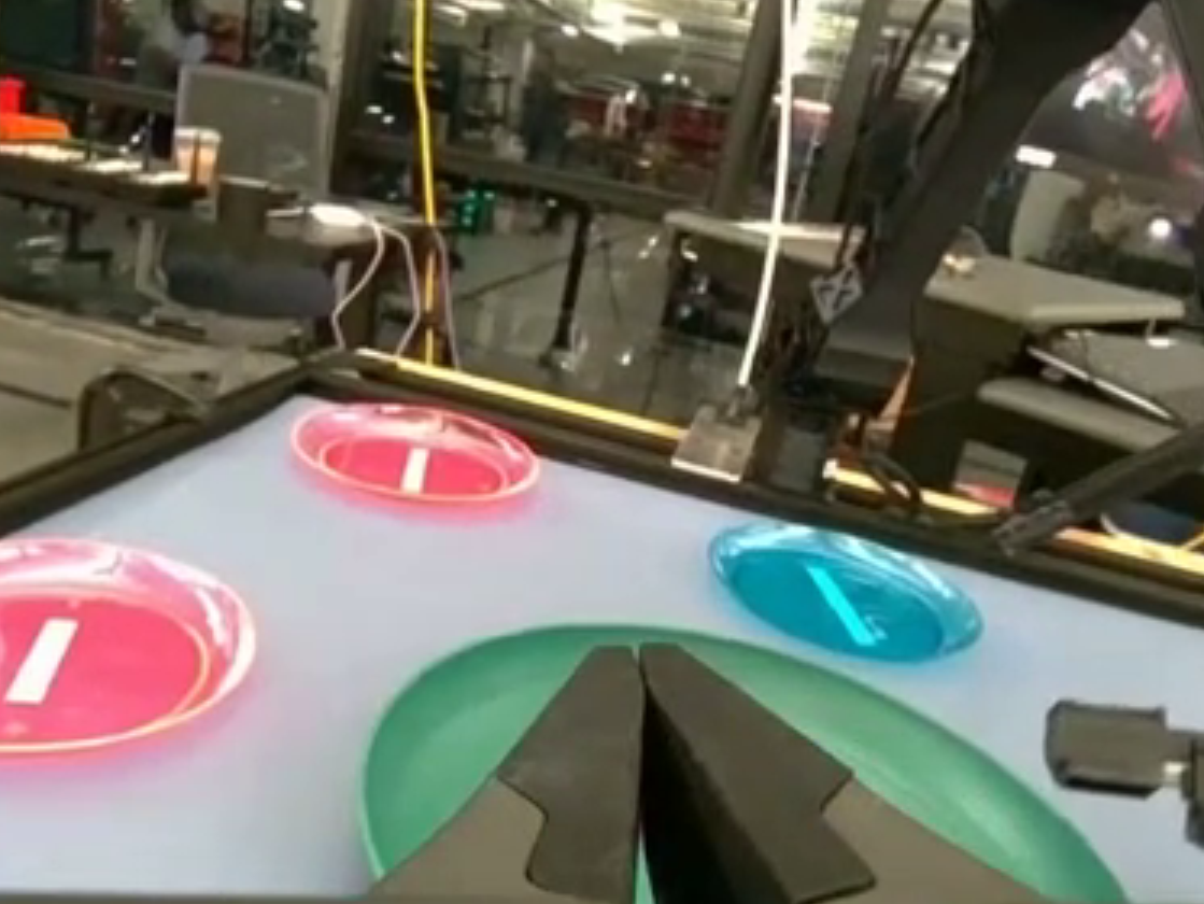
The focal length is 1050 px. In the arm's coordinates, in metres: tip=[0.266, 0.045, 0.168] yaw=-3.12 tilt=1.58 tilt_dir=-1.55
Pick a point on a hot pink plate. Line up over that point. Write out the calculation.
Hot pink plate: pixel (30, 644)
Spot straight below the gripper: below the image
Offset right in the image ≈ -0.176 m
Offset up in the image ≈ 0.267 m
Image right, in the arm's axes = (cos(yaw), sin(yaw)) = (cos(-3.12), sin(-3.12)) = (-1.000, -0.022)
Image up, in the arm's axes = (-sin(yaw), cos(yaw)) = (0.022, -1.000)
Move = offset right × image right + offset up × image up = -0.176 × (-1.000, -0.022) + 0.267 × (0.022, -1.000) = (0.182, -0.263) m
Target = tip + move = (0.266, 0.045) + (0.182, -0.263) = (0.448, -0.218) m
Length of the move = √(0.182² + (-0.263)²) = 0.320 m
Already lined up (within 0.02 m)? 0.320 ≥ 0.02, so no
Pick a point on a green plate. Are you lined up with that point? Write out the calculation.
Green plate: pixel (469, 705)
Spot straight below the gripper: below the image
Offset right in the image ≈ -0.004 m
Offset up in the image ≈ 0.273 m
Image right, in the arm's axes = (cos(yaw), sin(yaw)) = (cos(-3.12), sin(-3.12)) = (-1.000, -0.022)
Image up, in the arm's axes = (-sin(yaw), cos(yaw)) = (0.022, -1.000)
Move = offset right × image right + offset up × image up = -0.004 × (-1.000, -0.022) + 0.273 × (0.022, -1.000) = (0.010, -0.273) m
Target = tip + move = (0.266, 0.045) + (0.010, -0.273) = (0.276, -0.228) m
Length of the move = √(0.010² + (-0.273)²) = 0.273 m
Lined up (within 0.02 m)? 0.273 ≥ 0.02, so no
